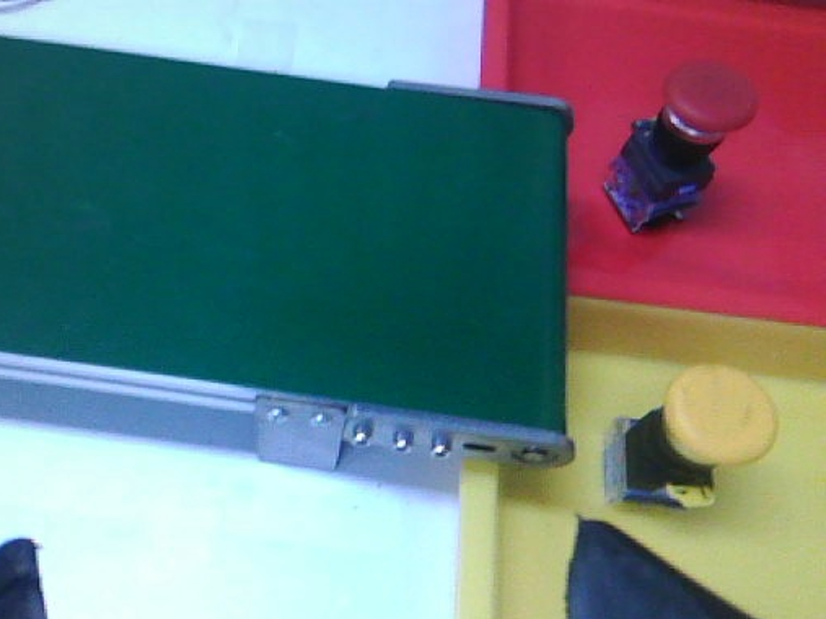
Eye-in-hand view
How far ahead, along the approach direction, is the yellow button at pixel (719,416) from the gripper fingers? Along the tool axis, the yellow button at pixel (719,416) sits beyond the tool tip by 161 mm.
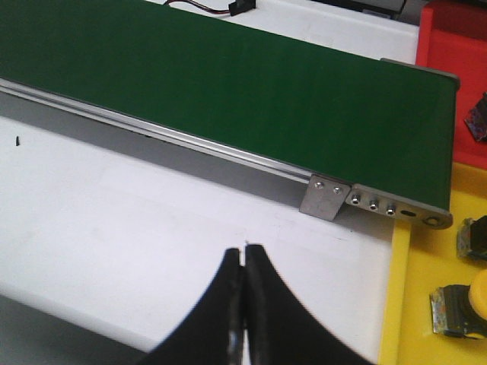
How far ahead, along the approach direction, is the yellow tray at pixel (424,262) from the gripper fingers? Along the tool axis, the yellow tray at pixel (424,262) sits beyond the tool tip by 196 mm.
